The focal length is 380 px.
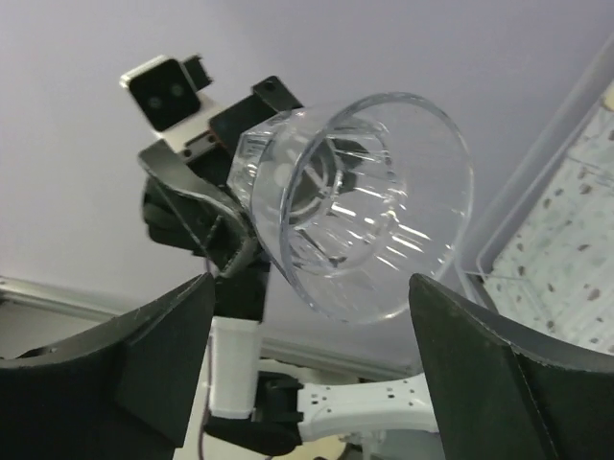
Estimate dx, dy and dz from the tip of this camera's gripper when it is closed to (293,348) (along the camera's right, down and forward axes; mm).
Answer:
(-47, 235, 699)

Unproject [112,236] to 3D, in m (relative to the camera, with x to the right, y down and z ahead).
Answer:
(-0.385, 0.001, 0.715)

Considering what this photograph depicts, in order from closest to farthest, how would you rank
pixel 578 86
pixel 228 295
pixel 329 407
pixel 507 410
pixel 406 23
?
pixel 507 410 < pixel 228 295 < pixel 329 407 < pixel 406 23 < pixel 578 86

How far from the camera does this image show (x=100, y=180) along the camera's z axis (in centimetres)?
65.8

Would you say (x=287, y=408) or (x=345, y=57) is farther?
(x=345, y=57)

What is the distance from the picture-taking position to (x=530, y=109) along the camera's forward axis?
0.605 metres

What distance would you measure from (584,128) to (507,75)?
14.9 cm

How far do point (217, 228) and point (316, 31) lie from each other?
17.33 inches

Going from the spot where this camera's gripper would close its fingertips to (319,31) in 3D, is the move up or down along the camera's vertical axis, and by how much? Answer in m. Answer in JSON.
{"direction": "up", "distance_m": 0.317}

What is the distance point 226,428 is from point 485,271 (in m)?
0.550

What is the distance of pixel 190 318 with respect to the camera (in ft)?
0.389

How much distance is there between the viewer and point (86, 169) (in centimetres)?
64.7

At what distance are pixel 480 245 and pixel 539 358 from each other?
0.728 metres

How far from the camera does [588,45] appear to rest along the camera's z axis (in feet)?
1.833

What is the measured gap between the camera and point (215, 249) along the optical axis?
0.235 meters

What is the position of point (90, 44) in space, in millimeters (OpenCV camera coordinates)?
(-331, -283, 551)

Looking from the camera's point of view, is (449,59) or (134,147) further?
(134,147)

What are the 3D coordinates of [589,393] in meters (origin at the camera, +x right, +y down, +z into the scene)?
(0.038, 0.022, 0.052)

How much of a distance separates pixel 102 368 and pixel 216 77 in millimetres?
583

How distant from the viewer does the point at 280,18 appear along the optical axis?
1.764 ft

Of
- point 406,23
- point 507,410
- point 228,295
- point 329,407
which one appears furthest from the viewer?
point 406,23

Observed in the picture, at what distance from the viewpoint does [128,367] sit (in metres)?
0.079

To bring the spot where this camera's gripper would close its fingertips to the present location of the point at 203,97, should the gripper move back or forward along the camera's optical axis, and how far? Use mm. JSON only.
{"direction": "forward", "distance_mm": 139}

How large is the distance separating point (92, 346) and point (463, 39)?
63.1cm

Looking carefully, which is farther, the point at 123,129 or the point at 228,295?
the point at 123,129

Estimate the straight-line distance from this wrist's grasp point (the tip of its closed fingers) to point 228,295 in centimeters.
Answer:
23.9

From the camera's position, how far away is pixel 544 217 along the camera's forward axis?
0.616m
